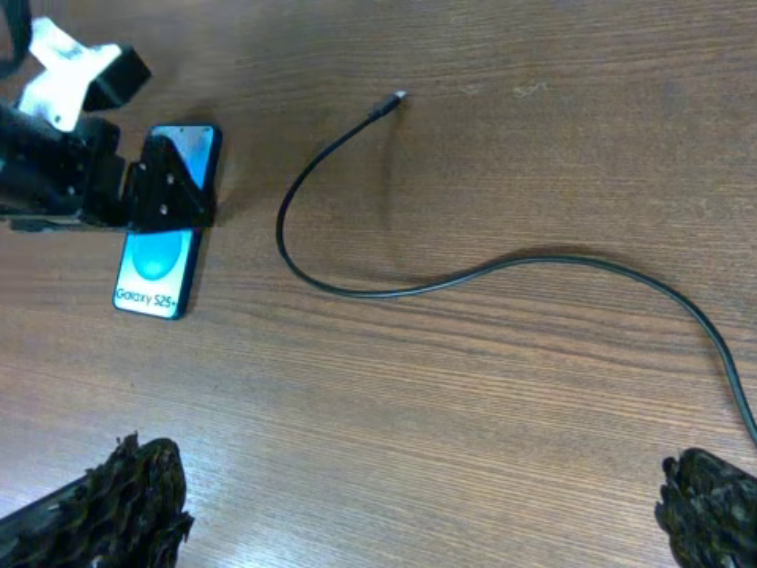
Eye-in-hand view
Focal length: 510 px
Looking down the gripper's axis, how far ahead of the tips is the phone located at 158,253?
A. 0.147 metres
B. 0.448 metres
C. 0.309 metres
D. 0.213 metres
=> C
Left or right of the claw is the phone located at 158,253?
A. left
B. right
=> A
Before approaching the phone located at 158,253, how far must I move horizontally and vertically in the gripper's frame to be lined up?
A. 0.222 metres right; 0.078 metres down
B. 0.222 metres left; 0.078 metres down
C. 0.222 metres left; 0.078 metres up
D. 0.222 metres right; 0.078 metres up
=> B
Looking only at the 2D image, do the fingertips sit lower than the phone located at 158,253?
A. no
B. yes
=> B
